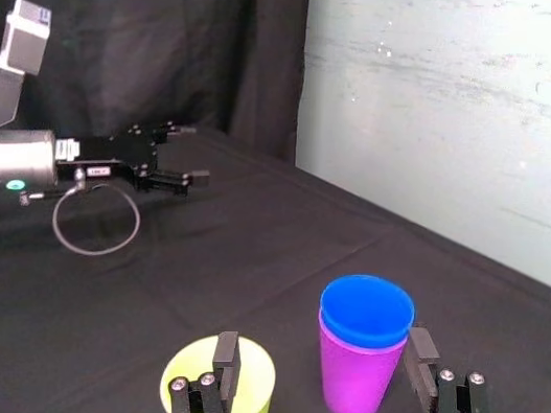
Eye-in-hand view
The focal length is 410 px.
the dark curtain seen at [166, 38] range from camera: 32.6 in.
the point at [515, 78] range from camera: 25.6 in.
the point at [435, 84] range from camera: 30.2 in.
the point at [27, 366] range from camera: 13.5 in.
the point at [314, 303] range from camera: 16.5 in.
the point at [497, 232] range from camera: 29.1 in.
